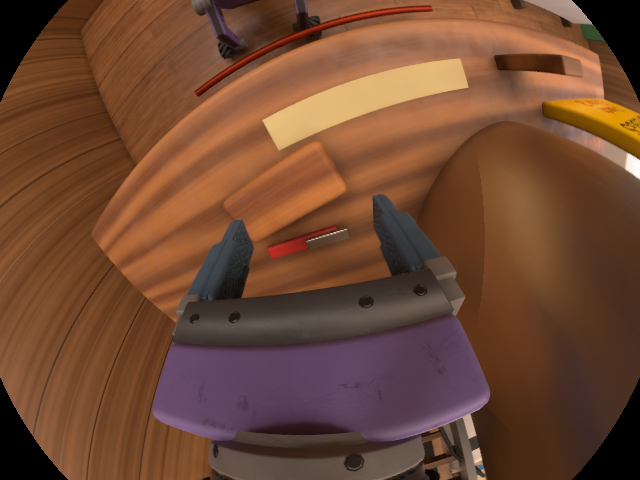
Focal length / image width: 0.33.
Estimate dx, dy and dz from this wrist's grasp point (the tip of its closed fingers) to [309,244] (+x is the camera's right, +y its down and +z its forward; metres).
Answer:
(-0.004, 0.018, 0.084)

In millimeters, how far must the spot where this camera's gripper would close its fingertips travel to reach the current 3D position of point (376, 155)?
106

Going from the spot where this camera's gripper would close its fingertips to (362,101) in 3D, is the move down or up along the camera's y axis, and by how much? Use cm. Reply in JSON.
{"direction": "up", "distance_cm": 11.5}

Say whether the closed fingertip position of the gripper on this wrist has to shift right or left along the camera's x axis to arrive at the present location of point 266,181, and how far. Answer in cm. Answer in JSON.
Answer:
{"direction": "left", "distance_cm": 4.1}

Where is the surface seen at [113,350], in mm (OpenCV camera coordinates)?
(-809, 433, 449)

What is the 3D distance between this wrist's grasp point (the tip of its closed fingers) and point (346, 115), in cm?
10.9

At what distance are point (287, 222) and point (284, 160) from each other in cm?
6.3

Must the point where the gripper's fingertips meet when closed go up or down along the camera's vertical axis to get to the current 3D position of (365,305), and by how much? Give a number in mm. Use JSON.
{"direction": "down", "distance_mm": 32}

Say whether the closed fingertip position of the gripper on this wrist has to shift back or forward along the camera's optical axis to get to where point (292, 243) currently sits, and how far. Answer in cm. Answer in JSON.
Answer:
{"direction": "forward", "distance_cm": 9.0}

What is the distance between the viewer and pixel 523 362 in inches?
2.78

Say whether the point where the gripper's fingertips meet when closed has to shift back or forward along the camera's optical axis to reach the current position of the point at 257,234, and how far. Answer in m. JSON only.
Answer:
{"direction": "forward", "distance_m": 0.064}

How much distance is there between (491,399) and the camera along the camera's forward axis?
0.086 m

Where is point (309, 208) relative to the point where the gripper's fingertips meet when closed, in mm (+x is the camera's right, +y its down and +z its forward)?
(-2, -18, 50)

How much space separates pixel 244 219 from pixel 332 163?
10.4 cm

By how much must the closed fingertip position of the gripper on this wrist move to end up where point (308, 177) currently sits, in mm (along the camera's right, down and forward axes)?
(-2, -44, 31)

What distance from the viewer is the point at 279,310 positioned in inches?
2.49

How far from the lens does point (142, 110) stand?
2.188 ft

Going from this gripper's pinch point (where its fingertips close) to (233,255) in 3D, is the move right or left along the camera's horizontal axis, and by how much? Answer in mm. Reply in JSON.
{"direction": "left", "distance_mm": 46}

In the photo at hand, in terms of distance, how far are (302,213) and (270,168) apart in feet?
0.178

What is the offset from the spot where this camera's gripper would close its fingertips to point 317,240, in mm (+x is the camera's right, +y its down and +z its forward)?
(5, 13, 82)
